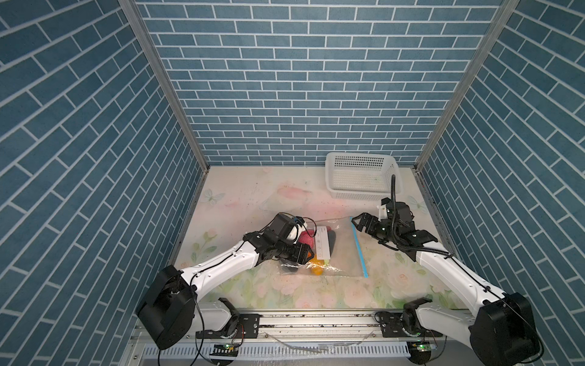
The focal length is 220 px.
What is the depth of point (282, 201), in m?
1.090
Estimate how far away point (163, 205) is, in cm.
90.3
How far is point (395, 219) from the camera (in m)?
0.661
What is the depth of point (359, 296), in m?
0.820
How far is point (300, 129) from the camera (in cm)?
108.5
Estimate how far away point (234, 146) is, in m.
1.166
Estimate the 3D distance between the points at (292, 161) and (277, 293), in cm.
68.7
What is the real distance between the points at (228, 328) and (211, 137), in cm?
84.5
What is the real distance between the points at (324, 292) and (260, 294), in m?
0.236
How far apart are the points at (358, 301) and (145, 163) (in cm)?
90.8
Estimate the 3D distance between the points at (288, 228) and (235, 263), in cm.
19.2
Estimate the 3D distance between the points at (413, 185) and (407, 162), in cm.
15.0
